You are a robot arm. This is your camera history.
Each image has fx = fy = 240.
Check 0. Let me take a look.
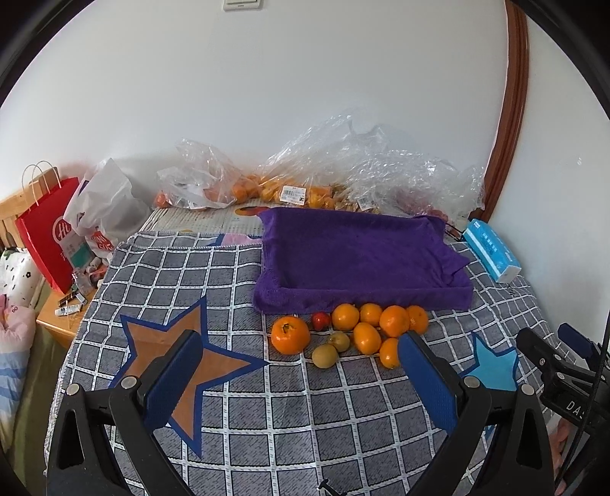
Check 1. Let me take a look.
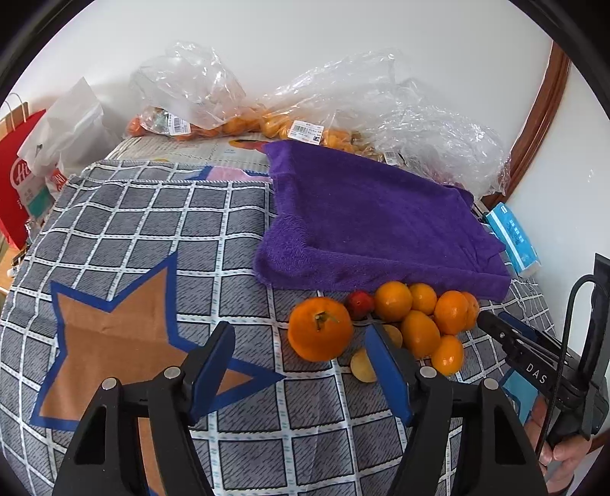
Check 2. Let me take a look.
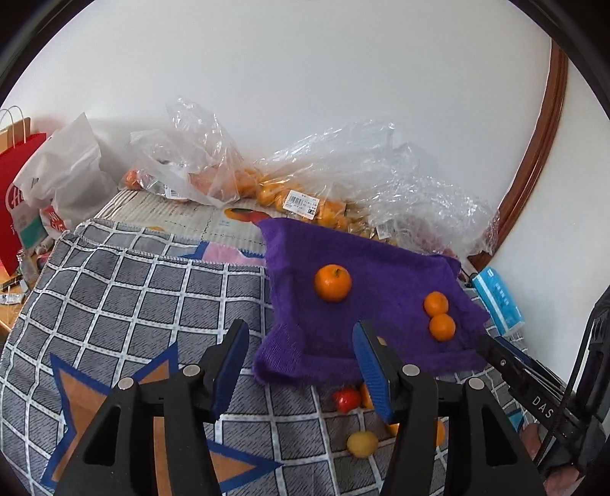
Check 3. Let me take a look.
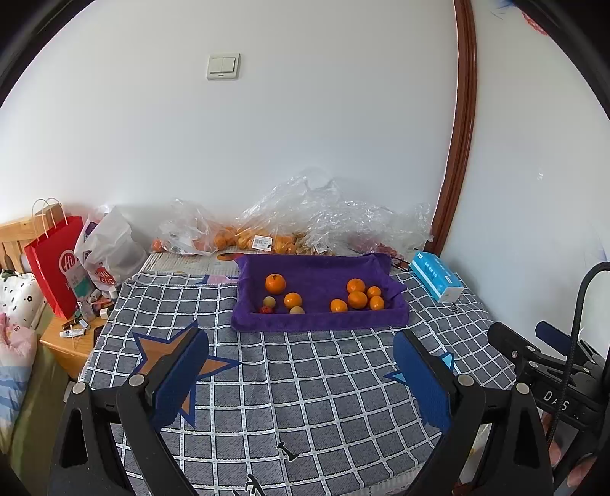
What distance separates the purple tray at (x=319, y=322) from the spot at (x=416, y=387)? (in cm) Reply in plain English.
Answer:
Best guess: 33.2 centimeters.
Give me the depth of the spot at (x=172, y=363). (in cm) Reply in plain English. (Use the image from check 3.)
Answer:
7.6 centimeters from the camera.
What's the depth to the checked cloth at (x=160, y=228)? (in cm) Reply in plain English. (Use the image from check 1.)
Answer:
Looks like 18.6 centimeters.
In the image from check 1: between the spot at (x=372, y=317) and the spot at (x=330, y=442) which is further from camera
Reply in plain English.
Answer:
That's the spot at (x=372, y=317).
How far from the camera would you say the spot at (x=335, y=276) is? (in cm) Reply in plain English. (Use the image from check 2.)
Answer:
Around 25.0 centimeters.
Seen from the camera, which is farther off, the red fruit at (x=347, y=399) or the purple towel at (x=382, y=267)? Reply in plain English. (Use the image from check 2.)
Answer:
The purple towel is further.
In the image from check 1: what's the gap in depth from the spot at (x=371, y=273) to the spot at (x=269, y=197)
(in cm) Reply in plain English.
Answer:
Depth difference is 6.5 centimeters.
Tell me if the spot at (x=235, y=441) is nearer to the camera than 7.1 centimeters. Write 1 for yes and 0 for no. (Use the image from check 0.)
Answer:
0
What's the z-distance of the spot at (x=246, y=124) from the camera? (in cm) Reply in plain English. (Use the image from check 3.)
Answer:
Maybe 54.3 centimeters.
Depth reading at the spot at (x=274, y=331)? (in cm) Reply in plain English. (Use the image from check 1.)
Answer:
It's 15.6 centimeters away.
